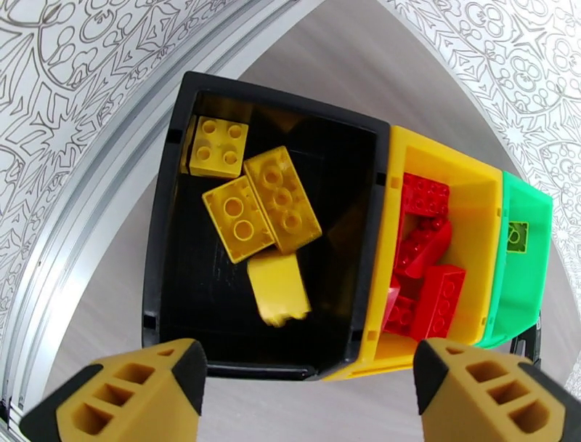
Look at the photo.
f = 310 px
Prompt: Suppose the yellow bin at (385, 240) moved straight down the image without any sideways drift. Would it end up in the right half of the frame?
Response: yes

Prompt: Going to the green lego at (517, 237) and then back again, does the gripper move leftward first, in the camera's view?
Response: no

